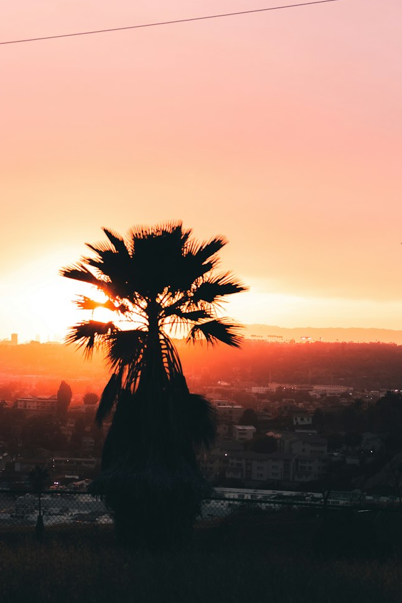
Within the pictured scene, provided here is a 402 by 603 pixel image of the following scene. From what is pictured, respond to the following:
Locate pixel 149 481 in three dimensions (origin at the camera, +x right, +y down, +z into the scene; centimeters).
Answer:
(-97, 337, 1583)

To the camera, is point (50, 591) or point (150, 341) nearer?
point (50, 591)

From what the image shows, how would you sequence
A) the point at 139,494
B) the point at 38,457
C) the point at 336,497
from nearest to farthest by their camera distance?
the point at 139,494 < the point at 336,497 < the point at 38,457

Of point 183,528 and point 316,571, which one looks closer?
point 316,571

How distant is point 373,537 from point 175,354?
5214 mm

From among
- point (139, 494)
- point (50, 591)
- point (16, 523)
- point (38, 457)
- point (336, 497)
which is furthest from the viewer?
point (38, 457)

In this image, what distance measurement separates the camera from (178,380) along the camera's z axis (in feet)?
55.2

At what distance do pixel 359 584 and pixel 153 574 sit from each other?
107 inches

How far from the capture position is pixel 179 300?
56.4 ft

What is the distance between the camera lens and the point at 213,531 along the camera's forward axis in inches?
842

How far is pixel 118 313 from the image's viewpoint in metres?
17.2

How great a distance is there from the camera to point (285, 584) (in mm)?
10695

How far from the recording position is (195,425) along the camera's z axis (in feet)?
55.8

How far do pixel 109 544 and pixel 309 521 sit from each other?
7506mm

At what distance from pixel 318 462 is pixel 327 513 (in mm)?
53864

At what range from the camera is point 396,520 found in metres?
21.9

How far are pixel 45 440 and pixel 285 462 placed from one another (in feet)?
66.5

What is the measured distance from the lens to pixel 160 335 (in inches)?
669

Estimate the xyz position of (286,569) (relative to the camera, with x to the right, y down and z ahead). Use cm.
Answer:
(116, 364, 1162)

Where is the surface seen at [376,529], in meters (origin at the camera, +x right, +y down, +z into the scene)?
(3.71, 4.84, 18.16)

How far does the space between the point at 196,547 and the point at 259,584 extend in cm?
486

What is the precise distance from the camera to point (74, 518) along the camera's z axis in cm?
1841

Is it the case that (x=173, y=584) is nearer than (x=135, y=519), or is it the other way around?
(x=173, y=584)
